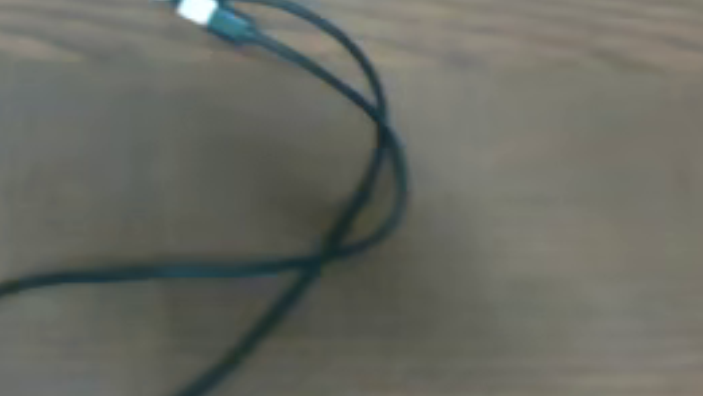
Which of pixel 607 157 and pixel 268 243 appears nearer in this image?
pixel 268 243

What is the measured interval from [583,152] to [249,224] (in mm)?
157

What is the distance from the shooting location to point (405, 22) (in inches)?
16.92

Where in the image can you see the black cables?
(391, 160)

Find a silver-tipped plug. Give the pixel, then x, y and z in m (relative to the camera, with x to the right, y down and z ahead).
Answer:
(192,9), at (-0.069, -0.085, 0.407)

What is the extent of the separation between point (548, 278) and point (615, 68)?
0.408 feet

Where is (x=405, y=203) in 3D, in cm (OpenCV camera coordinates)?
(2.5, 0.2, 38.7)

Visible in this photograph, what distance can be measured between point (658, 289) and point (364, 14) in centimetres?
19.2

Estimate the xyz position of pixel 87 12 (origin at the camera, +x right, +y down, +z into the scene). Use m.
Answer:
(-0.117, -0.084, 0.416)

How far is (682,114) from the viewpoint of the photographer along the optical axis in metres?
0.42

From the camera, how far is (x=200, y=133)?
0.39 metres

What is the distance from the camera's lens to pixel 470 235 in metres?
0.38

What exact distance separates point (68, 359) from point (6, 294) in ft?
0.12

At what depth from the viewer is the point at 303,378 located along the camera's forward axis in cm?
35.0

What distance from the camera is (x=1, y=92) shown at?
15.53 inches

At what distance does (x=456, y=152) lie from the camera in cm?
40.0

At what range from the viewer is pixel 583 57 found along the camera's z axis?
0.43m

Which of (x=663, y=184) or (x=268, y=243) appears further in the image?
(x=663, y=184)
